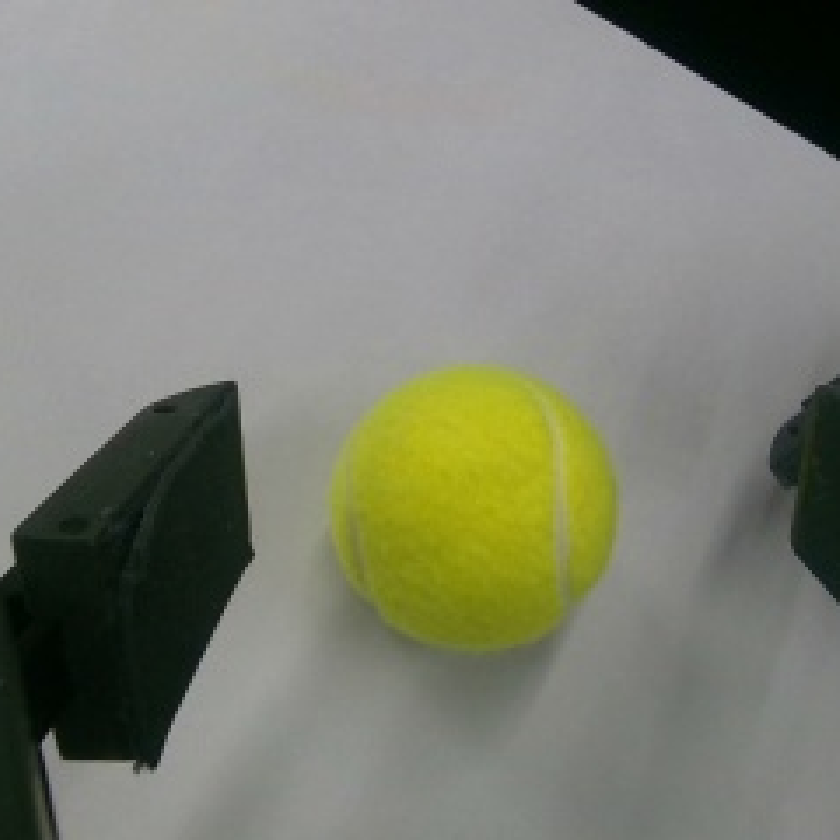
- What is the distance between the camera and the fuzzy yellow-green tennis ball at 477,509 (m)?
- It's roughly 0.150 m from the lens.
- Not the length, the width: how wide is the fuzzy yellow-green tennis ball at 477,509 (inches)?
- About 2.4 in, judging by the image.
